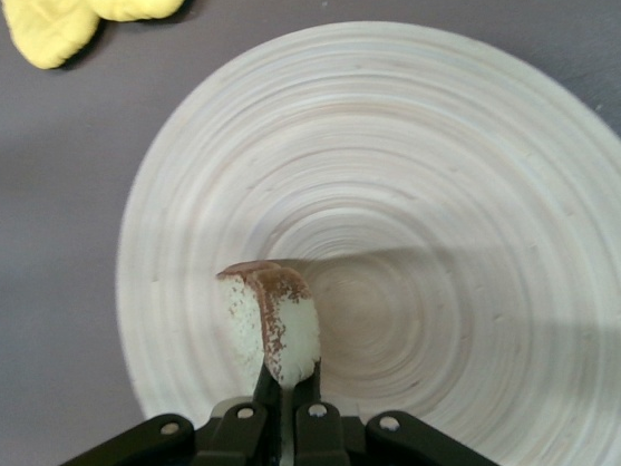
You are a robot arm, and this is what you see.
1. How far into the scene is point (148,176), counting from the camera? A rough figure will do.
approx. 30 cm
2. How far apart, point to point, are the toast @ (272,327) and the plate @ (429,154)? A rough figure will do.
approx. 13 cm
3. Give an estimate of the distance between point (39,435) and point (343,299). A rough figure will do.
approx. 33 cm
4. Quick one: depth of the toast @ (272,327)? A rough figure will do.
approx. 13 cm
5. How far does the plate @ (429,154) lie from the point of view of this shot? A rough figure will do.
approx. 22 cm
